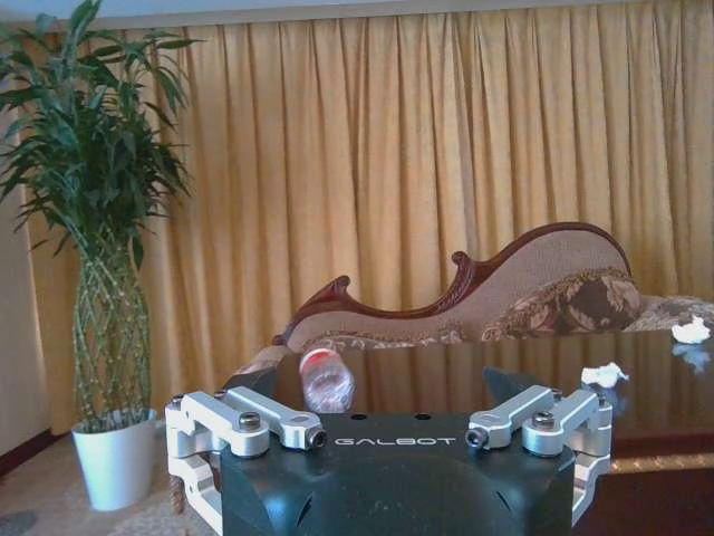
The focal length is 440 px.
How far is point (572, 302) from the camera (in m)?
1.804
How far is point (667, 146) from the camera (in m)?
2.625
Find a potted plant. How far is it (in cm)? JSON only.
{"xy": [97, 172], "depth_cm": 178.5}
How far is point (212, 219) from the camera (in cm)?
255.7
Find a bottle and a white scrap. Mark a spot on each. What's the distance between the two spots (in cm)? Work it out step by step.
Bottle: at (328, 380), depth ≈ 54.7 cm
White scrap: at (606, 376), depth ≈ 58.4 cm
Difference in the image plane ≈ 36.8 cm
Depth difference = 58.4 - 54.7 = 3.7 cm
Total distance = √(difference in the image plane² + depth difference²) = √(36.8² + 3.7²) = 37.0 cm
